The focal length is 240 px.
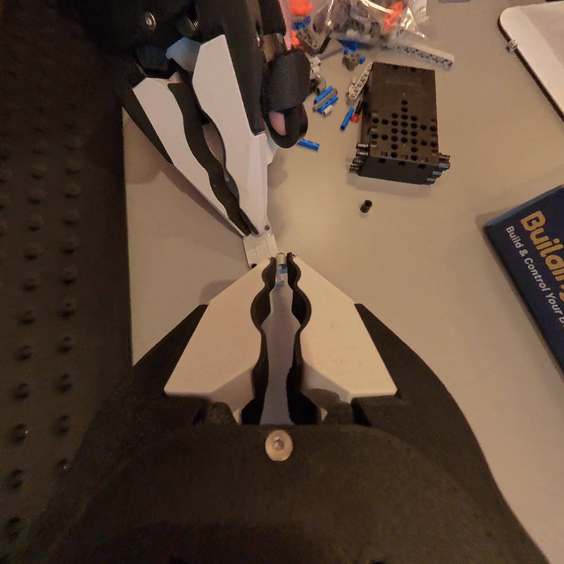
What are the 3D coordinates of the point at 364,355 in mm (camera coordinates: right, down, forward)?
(26, 23, 74)

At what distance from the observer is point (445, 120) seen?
0.231 m

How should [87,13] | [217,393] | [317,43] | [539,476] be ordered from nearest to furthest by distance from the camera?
[217,393], [87,13], [539,476], [317,43]

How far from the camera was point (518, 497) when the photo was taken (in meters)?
0.149

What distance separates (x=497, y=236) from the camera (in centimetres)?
18.8

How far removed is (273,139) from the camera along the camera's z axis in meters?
0.150

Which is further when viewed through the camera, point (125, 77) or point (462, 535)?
point (125, 77)

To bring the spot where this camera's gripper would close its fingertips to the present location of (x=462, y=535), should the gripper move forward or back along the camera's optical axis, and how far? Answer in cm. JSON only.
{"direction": "back", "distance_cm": 11.4}

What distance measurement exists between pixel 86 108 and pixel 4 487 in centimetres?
26.0

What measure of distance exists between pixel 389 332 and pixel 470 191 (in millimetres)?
207

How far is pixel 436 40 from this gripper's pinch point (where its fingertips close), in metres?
0.323

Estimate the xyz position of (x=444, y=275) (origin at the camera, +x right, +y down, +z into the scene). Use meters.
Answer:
(0.129, -0.005, 0.188)

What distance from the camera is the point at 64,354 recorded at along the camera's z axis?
143 millimetres

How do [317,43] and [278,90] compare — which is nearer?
[278,90]

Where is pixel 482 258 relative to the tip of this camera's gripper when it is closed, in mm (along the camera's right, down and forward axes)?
(163, -4, 41)

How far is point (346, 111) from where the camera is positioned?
0.753 feet

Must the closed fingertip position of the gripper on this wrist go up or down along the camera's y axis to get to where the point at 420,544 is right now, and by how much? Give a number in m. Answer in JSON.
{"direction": "down", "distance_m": 0.057}

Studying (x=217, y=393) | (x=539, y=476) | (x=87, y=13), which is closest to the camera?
(x=217, y=393)

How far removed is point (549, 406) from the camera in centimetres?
16.5

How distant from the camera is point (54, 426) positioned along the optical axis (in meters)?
0.132

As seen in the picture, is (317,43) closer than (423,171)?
No

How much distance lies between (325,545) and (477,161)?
0.295m

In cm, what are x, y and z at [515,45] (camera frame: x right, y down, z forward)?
(25.3, -25.7, 25.7)

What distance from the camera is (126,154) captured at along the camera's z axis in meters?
0.206

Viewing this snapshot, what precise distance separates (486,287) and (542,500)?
0.139m

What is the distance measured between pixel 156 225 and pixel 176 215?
0.017 meters

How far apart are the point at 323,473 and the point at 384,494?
1.1 centimetres
